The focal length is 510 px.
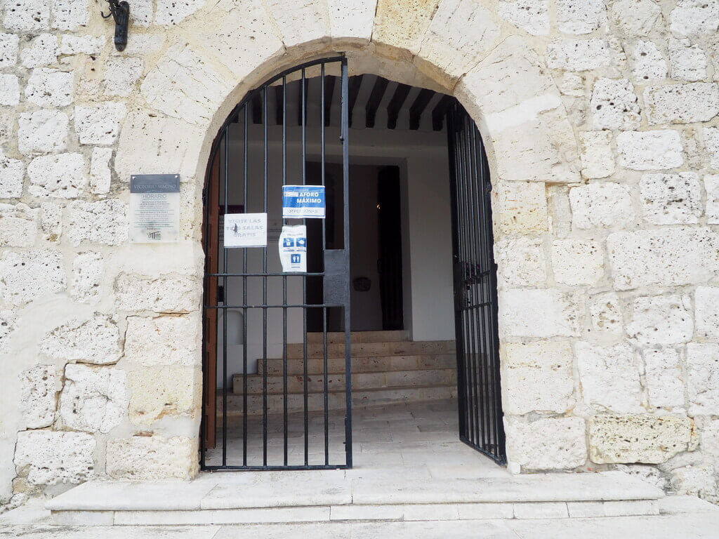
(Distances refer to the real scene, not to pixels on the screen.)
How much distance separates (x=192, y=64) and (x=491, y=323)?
2111 millimetres

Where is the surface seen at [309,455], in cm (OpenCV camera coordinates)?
(-29, 107, 291)

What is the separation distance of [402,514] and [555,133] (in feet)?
6.61

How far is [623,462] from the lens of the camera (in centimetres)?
248

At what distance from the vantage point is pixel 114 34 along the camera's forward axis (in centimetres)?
267

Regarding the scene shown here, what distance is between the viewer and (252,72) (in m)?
2.68

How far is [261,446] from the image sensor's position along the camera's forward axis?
3160 mm

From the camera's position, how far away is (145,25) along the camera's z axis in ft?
8.83

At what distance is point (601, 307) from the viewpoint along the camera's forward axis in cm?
256

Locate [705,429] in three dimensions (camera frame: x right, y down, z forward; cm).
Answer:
(171, 79, 251)

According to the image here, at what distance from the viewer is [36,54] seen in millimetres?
2674

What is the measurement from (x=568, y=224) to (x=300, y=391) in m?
3.19

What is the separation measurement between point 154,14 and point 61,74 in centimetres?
58

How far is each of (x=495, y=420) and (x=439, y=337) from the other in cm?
323

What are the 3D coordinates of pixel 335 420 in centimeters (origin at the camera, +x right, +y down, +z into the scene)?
(-19, 124, 416)

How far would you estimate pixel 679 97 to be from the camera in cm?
271

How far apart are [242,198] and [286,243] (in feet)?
10.3

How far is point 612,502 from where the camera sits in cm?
221

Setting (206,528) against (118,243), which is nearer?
(206,528)

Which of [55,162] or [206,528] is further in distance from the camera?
[55,162]

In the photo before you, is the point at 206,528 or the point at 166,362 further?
the point at 166,362
